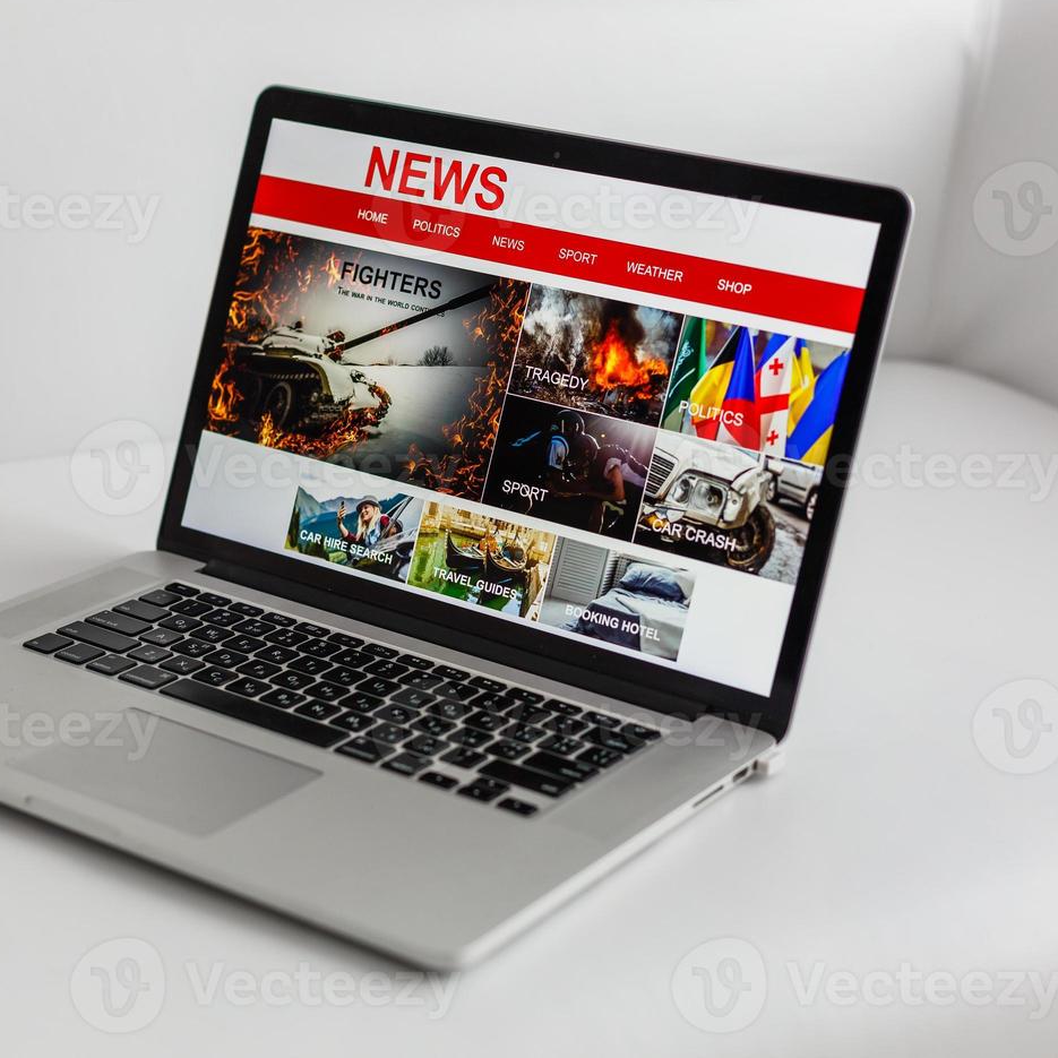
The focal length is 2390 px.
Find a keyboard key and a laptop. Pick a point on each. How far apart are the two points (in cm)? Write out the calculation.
Keyboard key: pixel (255, 713), depth ≈ 104.0 cm
Laptop: pixel (437, 536), depth ≈ 115.9 cm
Difference across the image ≈ 10.7 cm
Depth difference = 115.9 - 104.0 = 11.9 cm
Straight-line distance = sqrt(difference across the image^2 + depth difference^2) = sqrt(10.7^2 + 11.9^2) = 16.0 cm
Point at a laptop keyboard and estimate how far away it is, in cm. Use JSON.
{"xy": [352, 697], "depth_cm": 106.1}
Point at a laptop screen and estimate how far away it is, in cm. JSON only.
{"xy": [532, 394], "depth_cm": 114.4}
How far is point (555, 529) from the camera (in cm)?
113.1
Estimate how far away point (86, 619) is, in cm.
112.3
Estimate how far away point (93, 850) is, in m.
0.97
